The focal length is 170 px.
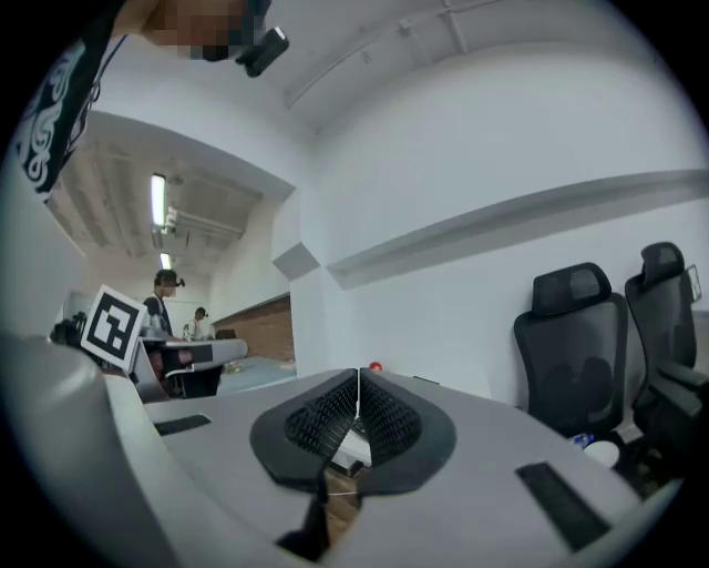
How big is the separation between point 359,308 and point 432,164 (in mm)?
1007

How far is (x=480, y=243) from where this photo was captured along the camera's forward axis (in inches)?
29.79

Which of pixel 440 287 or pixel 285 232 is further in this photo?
pixel 285 232

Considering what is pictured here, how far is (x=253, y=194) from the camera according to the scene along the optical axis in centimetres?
238.6

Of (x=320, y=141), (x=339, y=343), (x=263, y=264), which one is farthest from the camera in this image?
(x=263, y=264)

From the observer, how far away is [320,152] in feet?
4.766

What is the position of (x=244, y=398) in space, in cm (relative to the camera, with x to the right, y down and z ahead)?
(-5.3, 5.5, 6.2)

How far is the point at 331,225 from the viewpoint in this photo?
1.174 m

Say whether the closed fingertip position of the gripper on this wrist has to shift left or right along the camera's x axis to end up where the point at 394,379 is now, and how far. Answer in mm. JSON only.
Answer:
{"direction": "right", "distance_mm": 29}

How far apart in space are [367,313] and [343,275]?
13.64 inches

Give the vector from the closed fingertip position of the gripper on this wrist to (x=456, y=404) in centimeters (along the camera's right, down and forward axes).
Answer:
(5.1, -0.1, -4.9)

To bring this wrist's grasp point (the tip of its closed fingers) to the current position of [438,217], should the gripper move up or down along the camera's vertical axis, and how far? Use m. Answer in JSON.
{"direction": "up", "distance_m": 0.378}

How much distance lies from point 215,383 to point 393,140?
144.7cm

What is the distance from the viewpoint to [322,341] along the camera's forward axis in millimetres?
1076

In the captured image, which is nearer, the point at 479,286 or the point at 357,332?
the point at 479,286

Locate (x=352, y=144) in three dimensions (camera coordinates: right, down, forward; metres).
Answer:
(-0.032, -1.182, 1.183)

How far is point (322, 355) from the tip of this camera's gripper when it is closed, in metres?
1.070

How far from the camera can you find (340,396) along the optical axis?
8.7cm

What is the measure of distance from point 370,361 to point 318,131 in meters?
2.481

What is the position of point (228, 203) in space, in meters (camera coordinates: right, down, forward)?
(-2.334, -1.468, 2.449)

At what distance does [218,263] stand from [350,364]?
15.710ft

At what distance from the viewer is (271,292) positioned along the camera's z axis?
68.16 inches

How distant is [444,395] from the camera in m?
0.066

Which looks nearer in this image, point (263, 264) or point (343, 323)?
point (343, 323)

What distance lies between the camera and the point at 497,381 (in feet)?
2.016

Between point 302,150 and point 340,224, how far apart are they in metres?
1.095

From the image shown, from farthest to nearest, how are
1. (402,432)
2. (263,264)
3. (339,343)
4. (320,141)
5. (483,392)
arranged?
1. (263,264)
2. (320,141)
3. (339,343)
4. (483,392)
5. (402,432)
